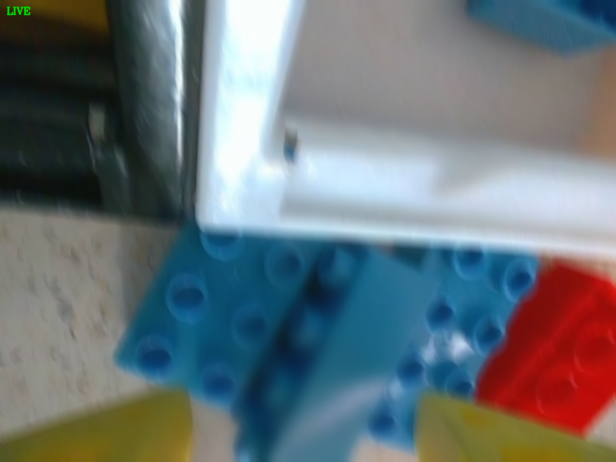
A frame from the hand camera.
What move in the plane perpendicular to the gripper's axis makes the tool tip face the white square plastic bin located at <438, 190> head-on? Right 2.6 centimetres; up 4.3 centimetres.
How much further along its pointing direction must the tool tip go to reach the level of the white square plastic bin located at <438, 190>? Approx. 1.6 centimetres.
